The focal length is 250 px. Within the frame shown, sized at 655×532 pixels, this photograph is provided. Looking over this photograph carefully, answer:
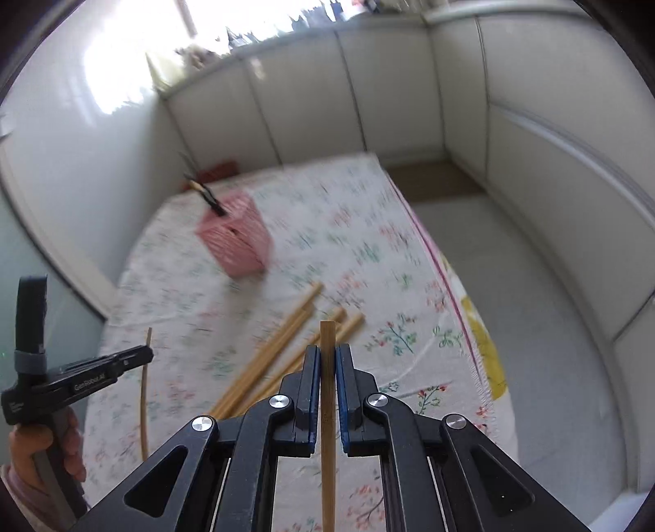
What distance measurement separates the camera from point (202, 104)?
30.74 inches

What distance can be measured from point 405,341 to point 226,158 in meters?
1.163

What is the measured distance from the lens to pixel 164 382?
0.870 feet

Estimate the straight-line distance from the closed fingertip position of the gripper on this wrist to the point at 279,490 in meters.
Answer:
0.149

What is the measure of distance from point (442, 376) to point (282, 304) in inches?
7.85

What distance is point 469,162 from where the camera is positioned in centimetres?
84.7

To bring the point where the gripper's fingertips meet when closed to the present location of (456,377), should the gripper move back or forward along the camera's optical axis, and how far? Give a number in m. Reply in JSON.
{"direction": "forward", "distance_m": 0.061}

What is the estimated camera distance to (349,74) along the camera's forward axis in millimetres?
762

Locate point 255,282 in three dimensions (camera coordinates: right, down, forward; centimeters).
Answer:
(-10.4, -0.8, 34.7)

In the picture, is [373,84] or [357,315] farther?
[373,84]

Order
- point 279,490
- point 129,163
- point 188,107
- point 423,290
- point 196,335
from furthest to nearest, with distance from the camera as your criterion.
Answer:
1. point 188,107
2. point 129,163
3. point 196,335
4. point 423,290
5. point 279,490

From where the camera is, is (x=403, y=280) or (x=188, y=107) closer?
(x=403, y=280)

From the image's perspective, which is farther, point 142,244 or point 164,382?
point 142,244

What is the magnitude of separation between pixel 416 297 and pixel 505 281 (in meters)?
0.512

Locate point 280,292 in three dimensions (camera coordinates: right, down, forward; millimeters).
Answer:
(-62, 6, 320)

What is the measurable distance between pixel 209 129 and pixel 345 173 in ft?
2.774

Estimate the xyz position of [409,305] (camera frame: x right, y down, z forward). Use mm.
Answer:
(85, 18, 256)

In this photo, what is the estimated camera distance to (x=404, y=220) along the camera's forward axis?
348mm

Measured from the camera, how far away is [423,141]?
3.329ft

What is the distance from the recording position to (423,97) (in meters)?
0.834

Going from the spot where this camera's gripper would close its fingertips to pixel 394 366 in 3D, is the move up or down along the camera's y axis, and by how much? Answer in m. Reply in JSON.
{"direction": "down", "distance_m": 0.035}

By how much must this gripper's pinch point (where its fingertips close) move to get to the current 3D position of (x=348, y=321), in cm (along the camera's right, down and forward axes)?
(1.9, -0.1, 13.6)

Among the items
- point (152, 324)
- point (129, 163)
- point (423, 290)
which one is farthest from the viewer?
point (129, 163)

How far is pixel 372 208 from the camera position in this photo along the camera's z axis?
1.270 feet

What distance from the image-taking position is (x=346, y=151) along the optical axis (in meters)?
1.054

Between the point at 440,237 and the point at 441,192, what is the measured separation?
0.295 m

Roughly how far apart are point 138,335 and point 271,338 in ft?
0.895
